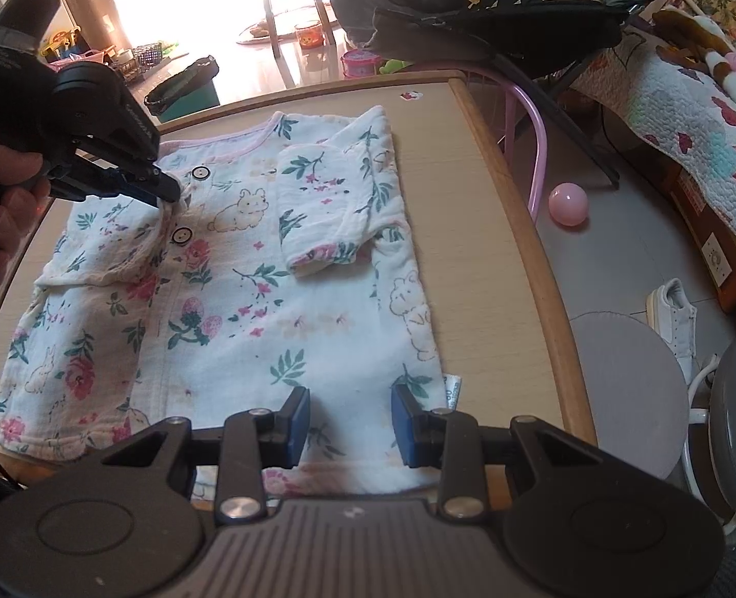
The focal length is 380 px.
Query: For this image, is the camera closer to the spot at (650, 305) or not, when compared with the desk at (485, 247)? (Y/N)
Result: N.
Query: Is the gap between the camera and the spot at (86, 98) smaller than 7 cm? (Y/N)
Result: N.
Query: How far does the camera sit from the spot at (124, 380)? Report lengths in cm.
Result: Roughly 19.3 cm.
Query: Find which of the spot at (476, 360) and the spot at (462, 133) lies farther from the camera.
Result: The spot at (462, 133).
Query: What's the distance from my viewpoint to the spot at (422, 308)? Report lengths in cm.
Result: Roughly 18.5 cm.
Query: How far off is the spot at (201, 339) from whoever took this picture? Report lengths in cm.
Result: Roughly 19.8 cm.
Query: Can you measure the spot at (86, 98) to the desk at (485, 247)? Report lengths in cm.
Result: Roughly 23.7 cm.
